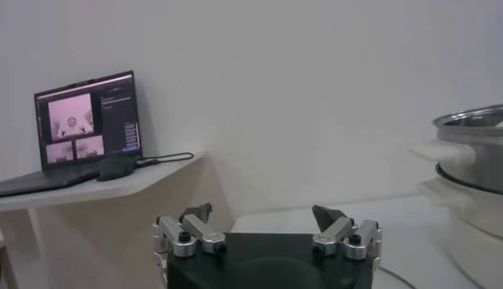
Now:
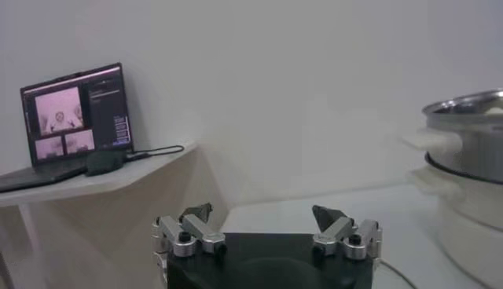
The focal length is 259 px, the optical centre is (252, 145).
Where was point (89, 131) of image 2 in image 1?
[100, 137]
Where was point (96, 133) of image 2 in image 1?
[106, 139]
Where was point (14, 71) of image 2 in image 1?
[29, 78]
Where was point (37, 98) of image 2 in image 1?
[50, 104]
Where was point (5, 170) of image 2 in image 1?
[15, 173]
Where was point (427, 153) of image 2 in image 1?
[439, 165]
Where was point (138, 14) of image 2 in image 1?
[152, 24]
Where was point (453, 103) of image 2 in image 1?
[464, 115]
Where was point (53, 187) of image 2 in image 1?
[66, 191]
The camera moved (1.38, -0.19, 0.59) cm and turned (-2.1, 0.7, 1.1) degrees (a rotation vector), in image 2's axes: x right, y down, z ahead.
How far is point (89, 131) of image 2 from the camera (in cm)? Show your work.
In image 1: (100, 137)
Lens distortion: small
Without the rotation = (100, 137) rotated by (2.1, -0.7, -1.1) degrees = (95, 130)
Shift in x = 95 - 89 = 6 px, too small to triangulate
Depth ≈ 75.5 cm
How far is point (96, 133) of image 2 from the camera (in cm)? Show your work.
In image 1: (106, 139)
Lens distortion: small
Without the rotation = (106, 139) rotated by (2.1, -0.7, -1.1) degrees = (101, 132)
Shift in x = 101 - 96 = 5 px, too small to triangulate
Depth ≈ 75.1 cm
